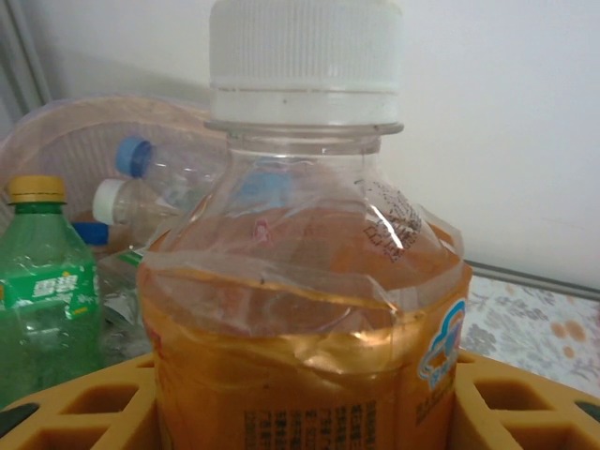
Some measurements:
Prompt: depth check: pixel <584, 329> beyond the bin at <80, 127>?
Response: Yes.

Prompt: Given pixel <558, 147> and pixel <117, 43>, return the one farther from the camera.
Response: Pixel <558, 147>.

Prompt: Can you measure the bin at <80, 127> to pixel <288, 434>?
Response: 288mm.

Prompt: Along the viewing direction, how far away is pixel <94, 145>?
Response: 287mm.

